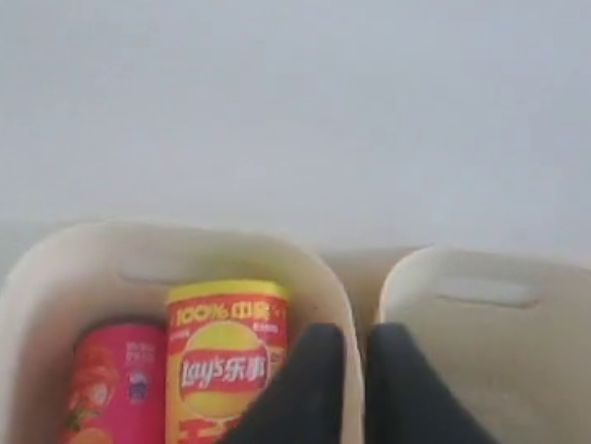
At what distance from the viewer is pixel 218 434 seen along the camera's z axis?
416 millimetres

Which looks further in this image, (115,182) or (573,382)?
(573,382)

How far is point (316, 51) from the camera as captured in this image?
1.107ft

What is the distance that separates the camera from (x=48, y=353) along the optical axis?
46.5cm

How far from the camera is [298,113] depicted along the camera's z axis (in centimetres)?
37.2

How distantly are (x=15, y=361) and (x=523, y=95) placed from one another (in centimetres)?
27.8

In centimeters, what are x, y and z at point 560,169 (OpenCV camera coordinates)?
(14.2, -2.8, 42.2)

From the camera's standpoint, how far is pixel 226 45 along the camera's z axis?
0.334 meters

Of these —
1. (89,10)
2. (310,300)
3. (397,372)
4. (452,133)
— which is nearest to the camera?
(397,372)

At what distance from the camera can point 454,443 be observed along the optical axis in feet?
0.259

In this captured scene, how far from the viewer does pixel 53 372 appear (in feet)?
1.566

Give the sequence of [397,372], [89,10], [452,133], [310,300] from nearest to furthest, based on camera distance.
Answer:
[397,372] → [89,10] → [452,133] → [310,300]

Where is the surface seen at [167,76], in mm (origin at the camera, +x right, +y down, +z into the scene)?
(-54, -63, 350)

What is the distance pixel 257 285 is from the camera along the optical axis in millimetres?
445

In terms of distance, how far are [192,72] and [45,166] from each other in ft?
0.335

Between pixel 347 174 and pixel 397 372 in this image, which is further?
pixel 347 174

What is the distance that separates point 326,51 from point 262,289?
0.156 m

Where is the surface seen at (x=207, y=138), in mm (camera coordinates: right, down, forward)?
(-42, -40, 388)

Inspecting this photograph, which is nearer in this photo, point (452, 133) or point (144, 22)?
point (144, 22)

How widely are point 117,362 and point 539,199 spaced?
258 mm

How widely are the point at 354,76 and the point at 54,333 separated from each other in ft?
0.767

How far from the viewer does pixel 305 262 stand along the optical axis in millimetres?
456

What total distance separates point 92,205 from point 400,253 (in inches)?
7.02
